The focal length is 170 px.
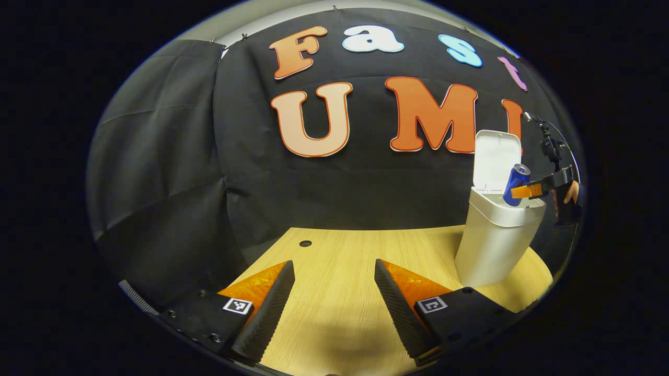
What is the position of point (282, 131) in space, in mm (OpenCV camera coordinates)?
(-215, -273, 633)

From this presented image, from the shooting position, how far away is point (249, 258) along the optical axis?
730 millimetres

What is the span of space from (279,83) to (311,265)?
2.786 feet

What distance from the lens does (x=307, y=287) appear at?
1.293ft

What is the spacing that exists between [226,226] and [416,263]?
0.796 m

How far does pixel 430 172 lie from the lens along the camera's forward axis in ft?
1.768

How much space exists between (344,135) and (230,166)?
504 millimetres

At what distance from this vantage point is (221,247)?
23.92 inches

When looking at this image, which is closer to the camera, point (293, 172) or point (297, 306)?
point (297, 306)

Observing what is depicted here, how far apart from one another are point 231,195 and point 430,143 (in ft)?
2.800

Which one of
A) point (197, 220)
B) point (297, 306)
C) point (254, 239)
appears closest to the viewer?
point (297, 306)

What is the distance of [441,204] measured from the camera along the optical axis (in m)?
0.565

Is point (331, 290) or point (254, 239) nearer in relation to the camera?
point (331, 290)

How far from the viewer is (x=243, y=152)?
63.5cm

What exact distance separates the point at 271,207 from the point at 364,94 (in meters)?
0.667

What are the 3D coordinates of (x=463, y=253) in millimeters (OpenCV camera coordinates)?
(370, 208, 342)

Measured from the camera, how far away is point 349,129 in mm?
566

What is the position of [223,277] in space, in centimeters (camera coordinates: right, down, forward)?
(-54.3, 49.3, 58.0)

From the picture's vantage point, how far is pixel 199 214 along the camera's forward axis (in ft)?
1.701

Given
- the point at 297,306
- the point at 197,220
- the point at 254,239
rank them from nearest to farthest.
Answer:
the point at 297,306 < the point at 197,220 < the point at 254,239

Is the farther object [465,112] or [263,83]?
[263,83]

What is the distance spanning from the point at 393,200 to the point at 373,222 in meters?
0.137

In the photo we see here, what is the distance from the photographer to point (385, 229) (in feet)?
2.194
